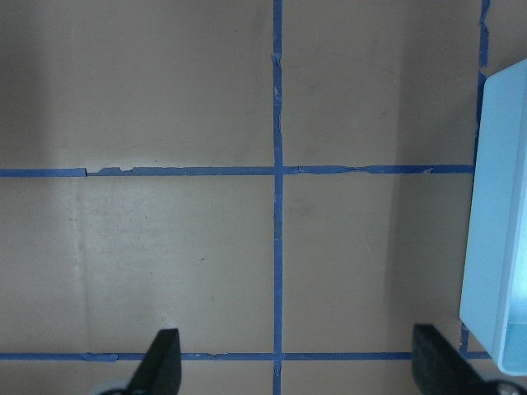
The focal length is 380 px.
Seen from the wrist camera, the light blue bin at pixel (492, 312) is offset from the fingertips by 223 mm right.
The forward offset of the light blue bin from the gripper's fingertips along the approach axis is 228 mm.
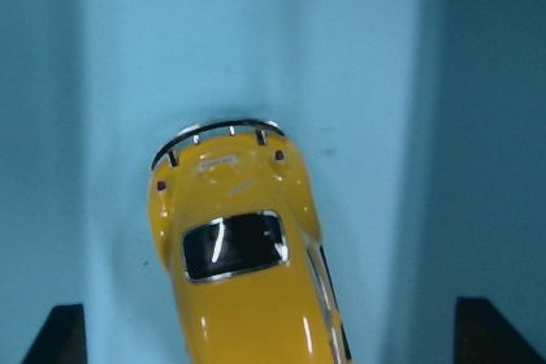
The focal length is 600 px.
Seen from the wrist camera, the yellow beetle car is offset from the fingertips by 8 mm left.
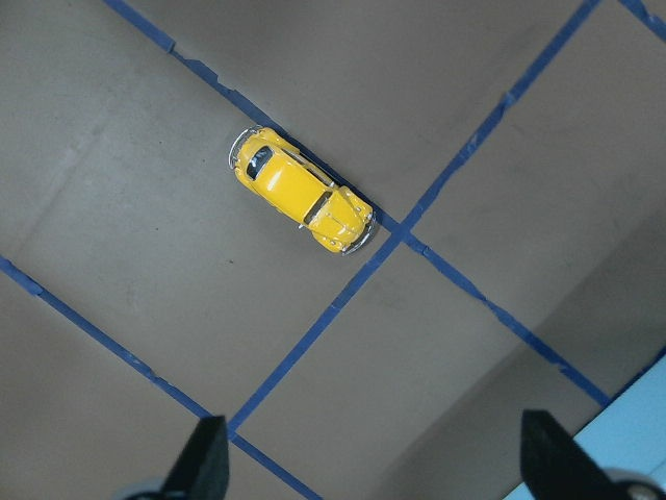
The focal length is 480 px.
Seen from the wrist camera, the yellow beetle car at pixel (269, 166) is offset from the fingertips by 61 mm left.
